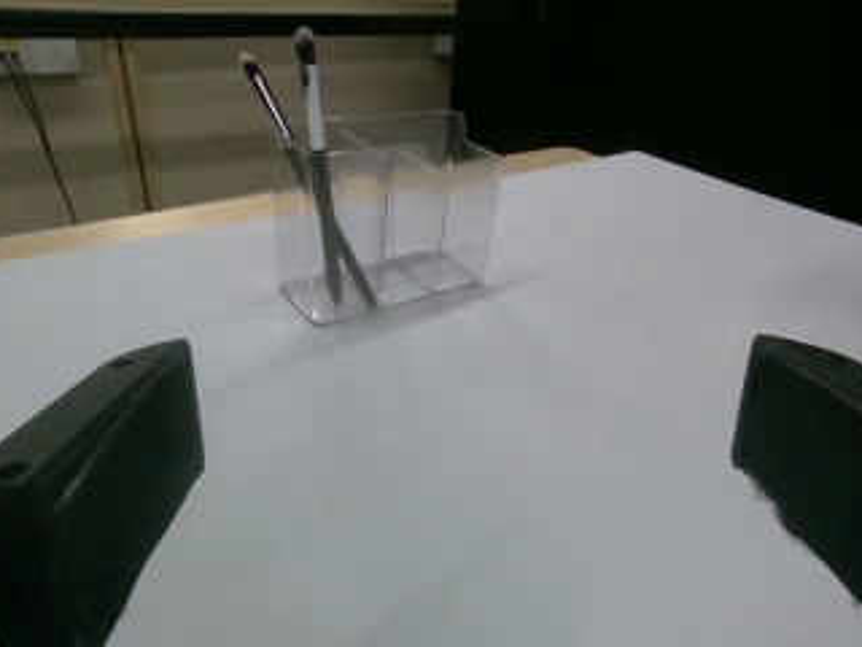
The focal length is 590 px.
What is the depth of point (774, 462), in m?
0.084
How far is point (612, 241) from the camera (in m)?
0.471
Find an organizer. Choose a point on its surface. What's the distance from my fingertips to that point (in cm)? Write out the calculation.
Where the fingertips would meet: pixel (463, 357), depth ~ 11.2 cm
Organizer: pixel (383, 200), depth ~ 31.3 cm
Forward = object depth - fingertip depth = 31.3 - 11.2 = 20.1 cm
Right of the fingertips ~ -2.4 cm
Down from the fingertips ~ -7.2 cm
Distance = sqrt(forward**2 + right**2 + down**2) = sqrt(20.1**2 + (-2.4)**2 + (-7.2)**2) = 21.5 cm
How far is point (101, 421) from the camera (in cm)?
6.7
